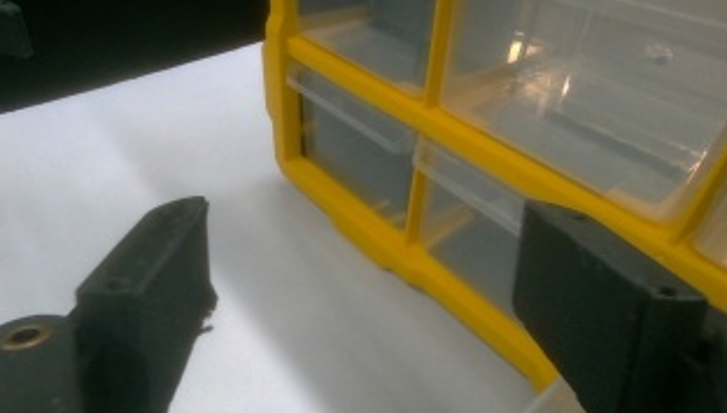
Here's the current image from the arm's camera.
> The point at (523, 24) is how far from the camera?
20.7 centimeters
> I'm wondering how far the point at (89, 157) is from the point at (523, 24).
35.7 centimeters
> What's the camera's distance to the point at (588, 379)?
8.3 centimeters
